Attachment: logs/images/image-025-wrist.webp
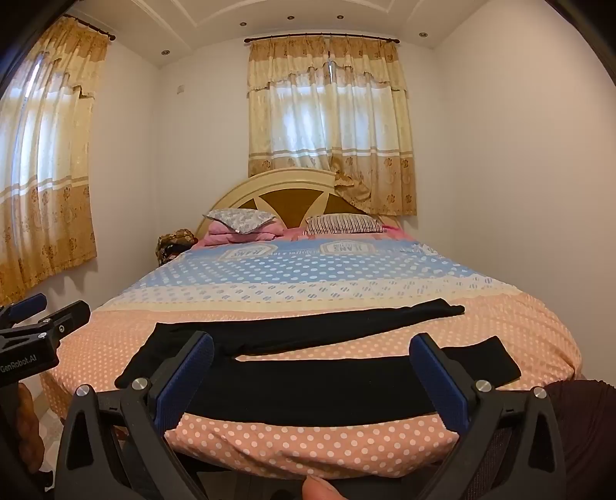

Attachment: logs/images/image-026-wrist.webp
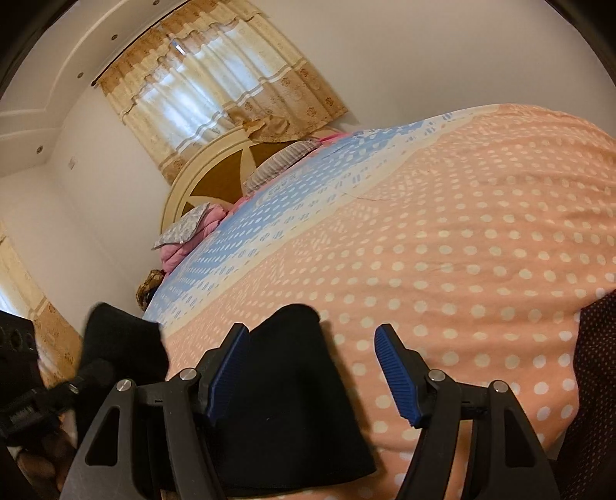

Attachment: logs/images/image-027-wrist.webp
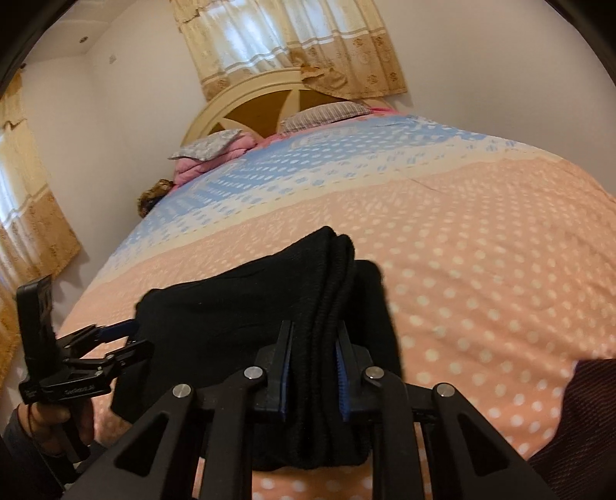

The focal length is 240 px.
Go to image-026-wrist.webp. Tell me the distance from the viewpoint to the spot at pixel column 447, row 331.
About 0.11 meters from the camera.
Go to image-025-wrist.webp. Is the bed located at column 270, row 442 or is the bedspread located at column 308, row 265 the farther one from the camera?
The bedspread is the farther one.
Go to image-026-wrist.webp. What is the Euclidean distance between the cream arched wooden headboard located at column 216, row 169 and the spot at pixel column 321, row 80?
My estimate is 1.11 meters.
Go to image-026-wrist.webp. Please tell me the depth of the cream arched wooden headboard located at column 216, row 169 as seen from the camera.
The depth is 1.65 meters.
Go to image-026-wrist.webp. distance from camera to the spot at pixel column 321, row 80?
The camera is 1.45 meters from the spot at pixel column 321, row 80.
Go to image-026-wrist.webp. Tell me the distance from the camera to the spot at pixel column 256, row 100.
Looks like 1.50 meters.
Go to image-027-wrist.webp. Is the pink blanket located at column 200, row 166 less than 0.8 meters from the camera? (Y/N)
N
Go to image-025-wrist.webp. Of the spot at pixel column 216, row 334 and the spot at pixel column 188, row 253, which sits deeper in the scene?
It's the spot at pixel column 188, row 253.
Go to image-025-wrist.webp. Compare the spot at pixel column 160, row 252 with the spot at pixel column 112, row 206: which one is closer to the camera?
The nearer one is the spot at pixel column 112, row 206.
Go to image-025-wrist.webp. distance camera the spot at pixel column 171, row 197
That's 1.97 meters.
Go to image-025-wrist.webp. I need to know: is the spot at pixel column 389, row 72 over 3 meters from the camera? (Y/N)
N
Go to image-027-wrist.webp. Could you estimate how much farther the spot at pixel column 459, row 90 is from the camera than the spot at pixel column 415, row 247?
by 1.03 meters
